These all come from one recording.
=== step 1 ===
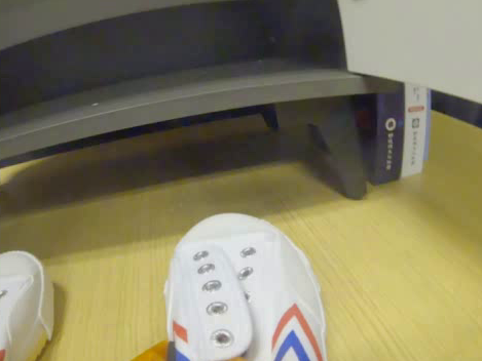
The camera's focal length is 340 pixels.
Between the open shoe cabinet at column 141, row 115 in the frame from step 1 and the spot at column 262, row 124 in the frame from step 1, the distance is 14.2 inches.
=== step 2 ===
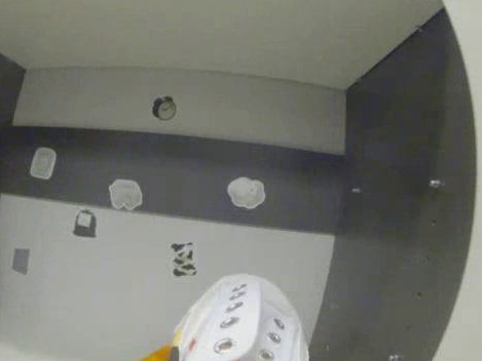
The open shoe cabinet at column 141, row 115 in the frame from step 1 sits 8.6 inches from the camera.
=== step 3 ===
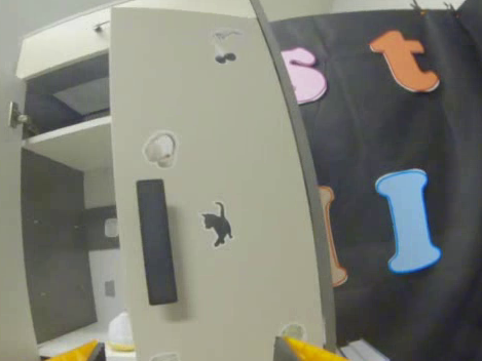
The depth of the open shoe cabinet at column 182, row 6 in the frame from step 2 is 11.6 inches.
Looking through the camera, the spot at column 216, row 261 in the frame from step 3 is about 14.9 inches away.
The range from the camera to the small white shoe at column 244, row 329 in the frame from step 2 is 5.2 inches.
